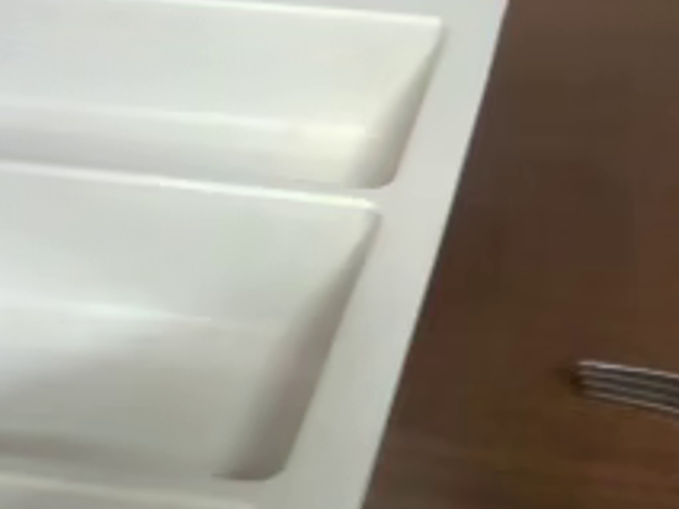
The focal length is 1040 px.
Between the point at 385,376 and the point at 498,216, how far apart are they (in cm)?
13.1

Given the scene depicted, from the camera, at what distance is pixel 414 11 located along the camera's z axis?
0.37 meters

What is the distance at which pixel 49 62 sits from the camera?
41.9 centimetres

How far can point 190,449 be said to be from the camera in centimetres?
30.4

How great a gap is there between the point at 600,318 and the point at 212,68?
0.17 metres

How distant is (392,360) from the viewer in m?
0.26

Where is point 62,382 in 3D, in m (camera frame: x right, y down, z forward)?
(-0.078, 0.037, 0.328)

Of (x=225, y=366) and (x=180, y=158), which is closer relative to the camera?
(x=225, y=366)

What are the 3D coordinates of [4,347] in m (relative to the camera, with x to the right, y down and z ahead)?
(-0.098, 0.028, 0.342)

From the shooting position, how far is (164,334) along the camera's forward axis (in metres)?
0.34

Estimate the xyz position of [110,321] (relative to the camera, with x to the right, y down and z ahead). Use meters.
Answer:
(-0.068, 0.021, 0.345)

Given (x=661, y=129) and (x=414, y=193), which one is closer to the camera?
(x=414, y=193)

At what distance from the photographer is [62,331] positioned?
34.4 cm

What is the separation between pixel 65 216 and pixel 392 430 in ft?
0.38

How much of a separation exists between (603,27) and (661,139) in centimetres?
9.0

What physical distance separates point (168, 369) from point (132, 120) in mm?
130

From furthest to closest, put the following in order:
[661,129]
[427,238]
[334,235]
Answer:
[661,129] > [334,235] > [427,238]

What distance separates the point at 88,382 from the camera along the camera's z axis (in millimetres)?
327

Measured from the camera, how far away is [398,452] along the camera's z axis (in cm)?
29.6

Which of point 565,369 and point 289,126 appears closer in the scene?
point 565,369

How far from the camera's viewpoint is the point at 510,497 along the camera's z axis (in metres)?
0.28

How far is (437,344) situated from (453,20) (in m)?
0.12

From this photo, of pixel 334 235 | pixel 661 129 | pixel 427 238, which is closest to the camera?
pixel 427 238
